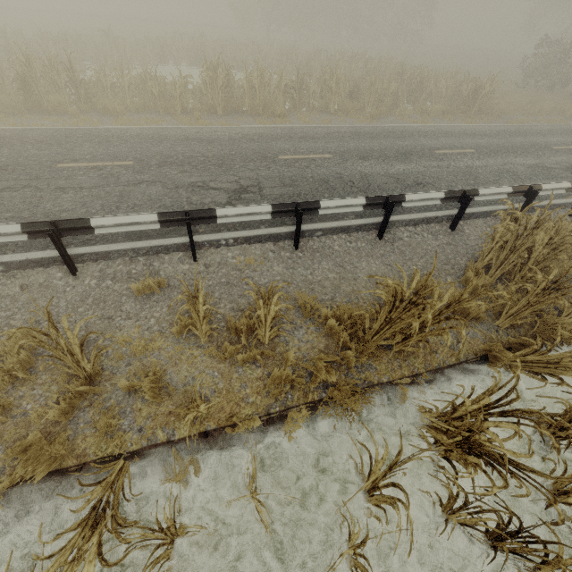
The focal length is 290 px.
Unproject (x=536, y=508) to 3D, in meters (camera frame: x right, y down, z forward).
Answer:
(3.15, 2.80, 3.60)

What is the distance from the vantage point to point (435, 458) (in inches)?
159

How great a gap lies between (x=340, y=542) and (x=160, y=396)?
2.66 meters

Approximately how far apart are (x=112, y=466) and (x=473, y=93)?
21461mm

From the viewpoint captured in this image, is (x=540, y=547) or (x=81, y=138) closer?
(x=540, y=547)

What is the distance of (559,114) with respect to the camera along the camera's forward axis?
18031 millimetres

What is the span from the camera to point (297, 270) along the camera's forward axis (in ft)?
18.1

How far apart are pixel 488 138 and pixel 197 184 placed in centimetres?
1233

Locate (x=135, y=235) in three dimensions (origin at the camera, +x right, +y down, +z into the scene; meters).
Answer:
(-2.97, -0.99, 5.63)

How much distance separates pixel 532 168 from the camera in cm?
985

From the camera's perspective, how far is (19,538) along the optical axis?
299cm

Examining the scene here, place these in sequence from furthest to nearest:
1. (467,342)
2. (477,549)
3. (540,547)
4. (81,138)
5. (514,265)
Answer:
(81,138) → (514,265) → (467,342) → (540,547) → (477,549)

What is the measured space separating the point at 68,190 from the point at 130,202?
1487 mm

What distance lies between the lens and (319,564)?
319cm

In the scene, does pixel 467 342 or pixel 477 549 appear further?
pixel 467 342

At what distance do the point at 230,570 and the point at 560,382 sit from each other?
465 cm

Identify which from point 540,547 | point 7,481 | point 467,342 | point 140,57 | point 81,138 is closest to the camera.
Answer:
point 7,481

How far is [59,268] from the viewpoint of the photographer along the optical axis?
5.02 meters

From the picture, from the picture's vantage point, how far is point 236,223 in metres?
6.18

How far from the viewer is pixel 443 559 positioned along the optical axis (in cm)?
329

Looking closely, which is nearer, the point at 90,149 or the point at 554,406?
the point at 554,406

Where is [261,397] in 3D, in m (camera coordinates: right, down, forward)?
(-0.33, 1.48, 3.79)
